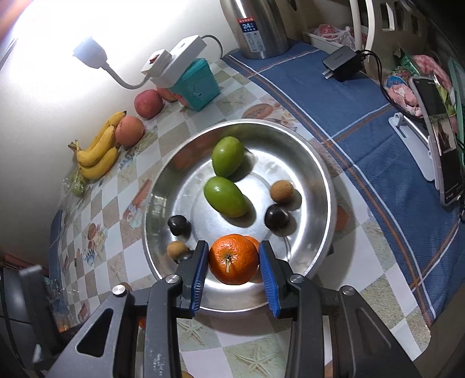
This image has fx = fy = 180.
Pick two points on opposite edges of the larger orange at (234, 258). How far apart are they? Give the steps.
Actual size ≈ 3.6 cm
Endpoints: (234, 233), (234, 285)
Size in the image = 285 − 233 = 52 px
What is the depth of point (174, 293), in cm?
7.2
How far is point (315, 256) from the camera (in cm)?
13.6
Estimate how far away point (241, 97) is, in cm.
28.5
